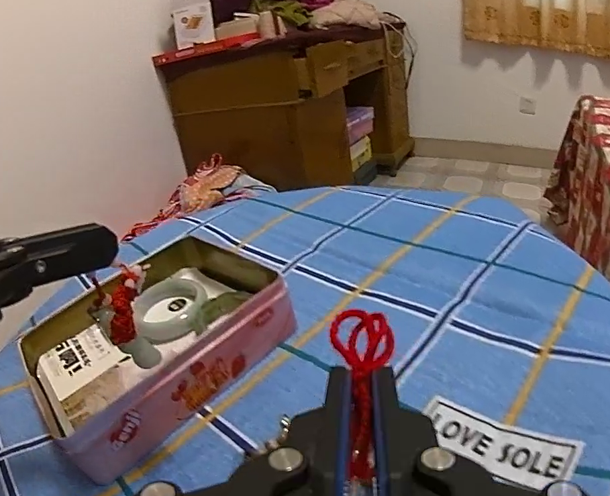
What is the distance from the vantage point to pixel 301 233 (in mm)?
432

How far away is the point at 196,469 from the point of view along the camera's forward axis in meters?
0.217

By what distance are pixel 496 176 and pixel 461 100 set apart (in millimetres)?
476

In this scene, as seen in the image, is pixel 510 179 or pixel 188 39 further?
pixel 510 179

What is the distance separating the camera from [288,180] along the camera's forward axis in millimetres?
1415

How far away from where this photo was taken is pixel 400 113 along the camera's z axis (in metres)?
2.097

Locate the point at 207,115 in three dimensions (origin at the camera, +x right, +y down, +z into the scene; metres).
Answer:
(-0.367, -0.485, 1.433)

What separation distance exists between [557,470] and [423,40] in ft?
7.412

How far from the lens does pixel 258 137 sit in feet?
4.514

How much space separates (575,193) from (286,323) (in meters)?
1.043

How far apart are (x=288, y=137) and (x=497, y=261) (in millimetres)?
1085

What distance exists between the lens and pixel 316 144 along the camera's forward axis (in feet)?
4.543

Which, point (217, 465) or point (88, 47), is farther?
point (88, 47)

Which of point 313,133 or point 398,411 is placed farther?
point 313,133

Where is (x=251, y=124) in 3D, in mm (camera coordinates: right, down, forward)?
(-189, -422, 1361)

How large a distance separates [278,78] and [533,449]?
124.7 cm

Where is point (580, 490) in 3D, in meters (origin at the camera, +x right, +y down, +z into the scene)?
(0.051, 0.046, 0.055)

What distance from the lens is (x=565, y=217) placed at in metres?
1.376

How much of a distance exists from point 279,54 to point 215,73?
0.271 metres

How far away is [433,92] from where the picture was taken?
2.115 metres

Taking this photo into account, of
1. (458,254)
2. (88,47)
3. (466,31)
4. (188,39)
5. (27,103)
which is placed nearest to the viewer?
(458,254)

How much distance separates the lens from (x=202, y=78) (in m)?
1.354

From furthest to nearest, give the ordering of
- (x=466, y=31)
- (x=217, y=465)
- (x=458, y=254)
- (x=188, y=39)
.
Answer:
(x=466, y=31) > (x=188, y=39) > (x=458, y=254) > (x=217, y=465)
